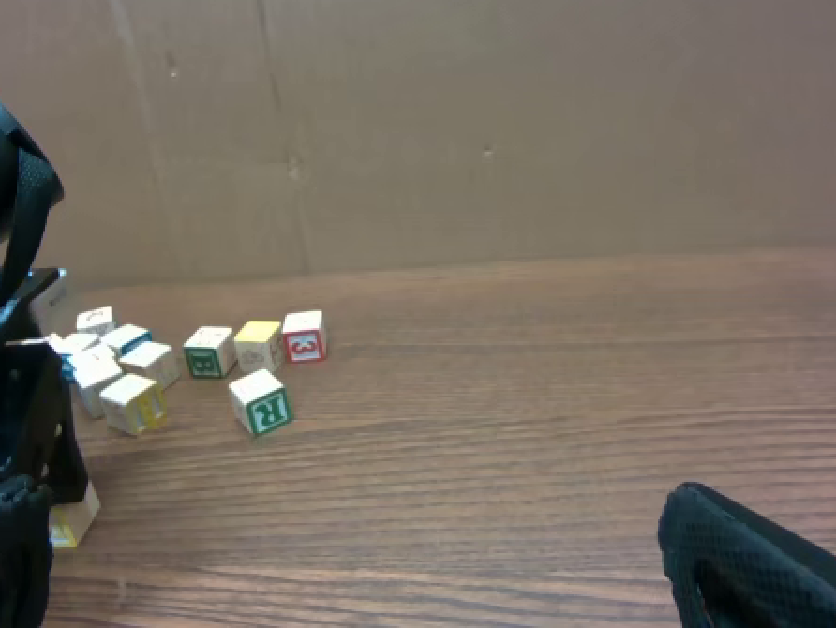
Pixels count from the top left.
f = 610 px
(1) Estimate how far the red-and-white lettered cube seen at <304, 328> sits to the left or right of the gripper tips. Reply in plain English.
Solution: Roughly 0.055 meters left for the red-and-white lettered cube seen at <304, 328>.
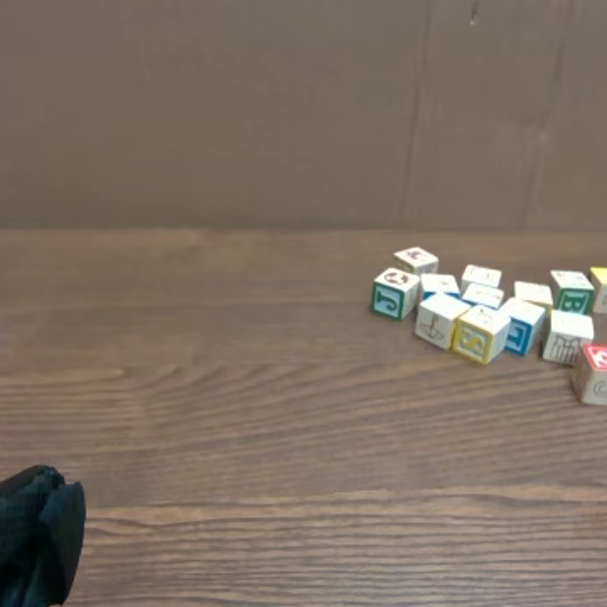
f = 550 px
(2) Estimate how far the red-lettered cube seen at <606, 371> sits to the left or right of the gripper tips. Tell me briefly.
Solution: Roughly 0.180 meters right for the red-lettered cube seen at <606, 371>.
